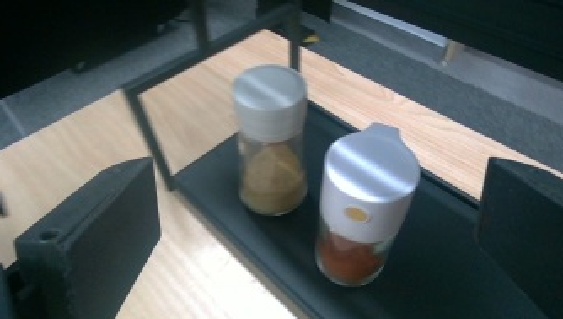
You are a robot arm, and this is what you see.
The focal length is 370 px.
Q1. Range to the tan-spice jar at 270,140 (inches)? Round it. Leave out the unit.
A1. 12

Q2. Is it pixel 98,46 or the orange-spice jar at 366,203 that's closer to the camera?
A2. orange-spice jar at 366,203

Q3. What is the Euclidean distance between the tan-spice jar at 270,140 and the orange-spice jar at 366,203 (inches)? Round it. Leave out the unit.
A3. 4

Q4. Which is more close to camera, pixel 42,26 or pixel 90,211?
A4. pixel 90,211

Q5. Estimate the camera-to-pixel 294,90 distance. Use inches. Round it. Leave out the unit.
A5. 12

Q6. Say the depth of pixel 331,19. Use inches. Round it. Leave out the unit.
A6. 79

